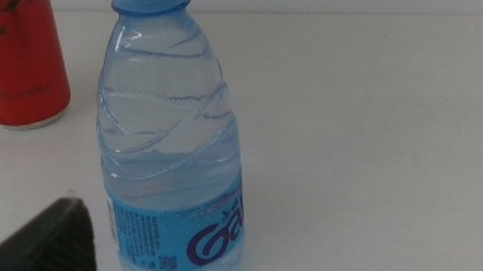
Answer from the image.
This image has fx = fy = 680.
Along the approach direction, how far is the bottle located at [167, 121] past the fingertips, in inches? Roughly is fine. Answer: approximately 6 in
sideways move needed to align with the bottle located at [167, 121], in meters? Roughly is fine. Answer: left by 0.05 m
